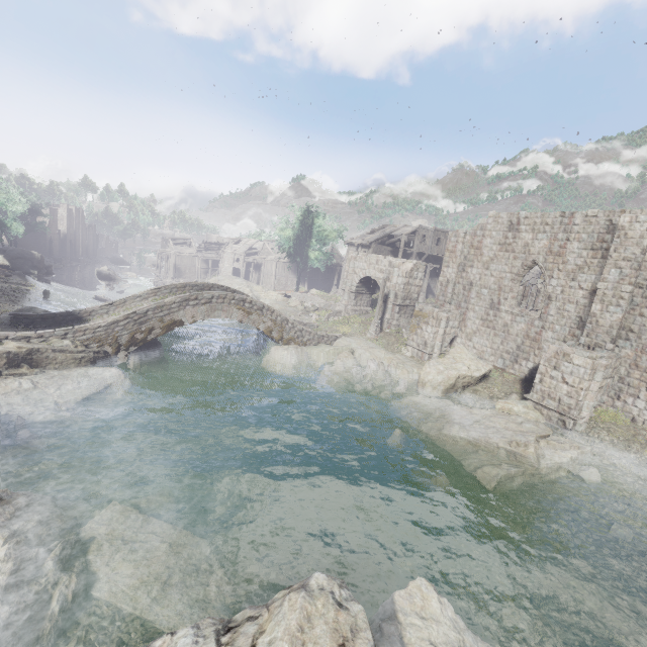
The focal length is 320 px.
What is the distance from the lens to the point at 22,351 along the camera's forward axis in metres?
13.7

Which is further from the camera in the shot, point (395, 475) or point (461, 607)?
point (395, 475)

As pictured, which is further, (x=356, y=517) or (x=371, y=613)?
(x=356, y=517)

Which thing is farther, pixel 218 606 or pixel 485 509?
pixel 485 509

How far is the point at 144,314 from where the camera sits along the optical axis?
17.7 metres

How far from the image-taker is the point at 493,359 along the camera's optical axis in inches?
832

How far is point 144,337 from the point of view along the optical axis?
1797 cm

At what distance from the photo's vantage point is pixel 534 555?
9.43 m

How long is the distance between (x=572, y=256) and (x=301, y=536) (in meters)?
19.1

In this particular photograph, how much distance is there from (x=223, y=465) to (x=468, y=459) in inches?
380

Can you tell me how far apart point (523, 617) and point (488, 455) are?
19.4ft

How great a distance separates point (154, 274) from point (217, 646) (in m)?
87.3

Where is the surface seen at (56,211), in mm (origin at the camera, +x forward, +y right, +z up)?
(68625, -56723, 23697)

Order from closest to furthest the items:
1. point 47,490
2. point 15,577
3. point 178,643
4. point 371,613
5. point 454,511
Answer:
point 178,643, point 15,577, point 371,613, point 47,490, point 454,511

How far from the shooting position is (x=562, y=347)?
16.0 m

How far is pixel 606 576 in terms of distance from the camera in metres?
8.84

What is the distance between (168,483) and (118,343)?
9.92m

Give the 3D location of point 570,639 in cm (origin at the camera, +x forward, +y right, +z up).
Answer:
(739, 565, -722)

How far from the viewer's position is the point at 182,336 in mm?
27344

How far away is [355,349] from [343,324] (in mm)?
5977

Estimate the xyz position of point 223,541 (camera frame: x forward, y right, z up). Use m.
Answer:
(9.00, -2.77, -6.06)

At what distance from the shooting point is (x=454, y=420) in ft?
49.4

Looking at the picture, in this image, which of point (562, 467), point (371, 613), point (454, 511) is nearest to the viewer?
point (371, 613)
